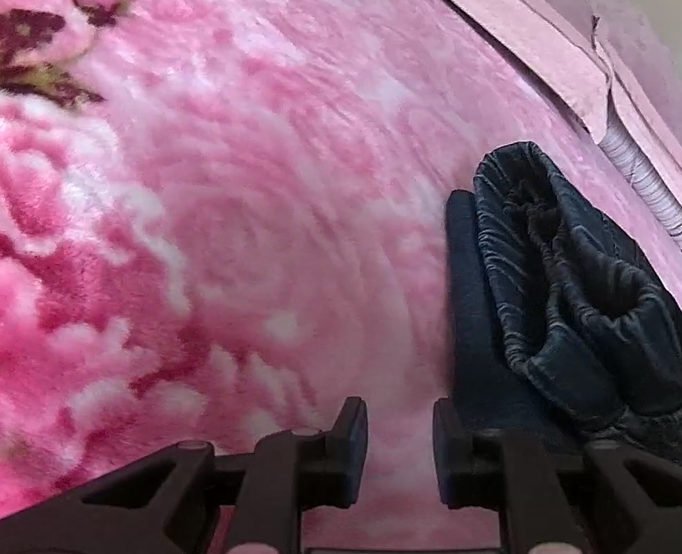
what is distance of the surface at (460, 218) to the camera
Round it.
About 29 cm.
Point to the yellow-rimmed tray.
This photo doesn't show any yellow-rimmed tray.
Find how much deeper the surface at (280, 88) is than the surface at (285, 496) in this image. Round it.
By about 19 cm.
